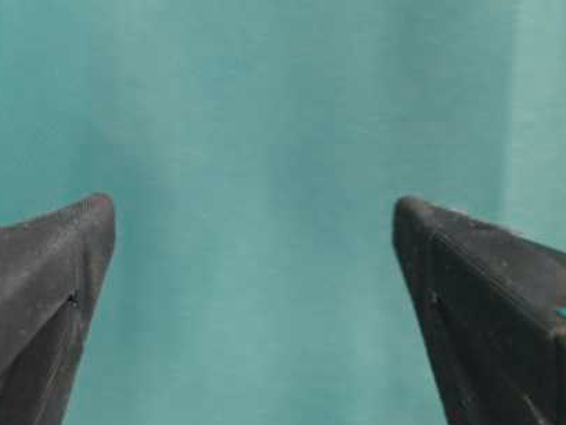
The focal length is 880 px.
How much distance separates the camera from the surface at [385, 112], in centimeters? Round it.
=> Approx. 22 centimeters
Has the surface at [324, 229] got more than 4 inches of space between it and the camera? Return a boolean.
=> True
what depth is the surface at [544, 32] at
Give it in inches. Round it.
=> Approx. 9 inches
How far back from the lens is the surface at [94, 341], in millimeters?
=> Approx. 218 millimeters
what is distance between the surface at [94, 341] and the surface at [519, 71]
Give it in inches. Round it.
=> Approx. 5 inches
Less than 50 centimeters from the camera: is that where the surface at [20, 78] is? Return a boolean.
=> True
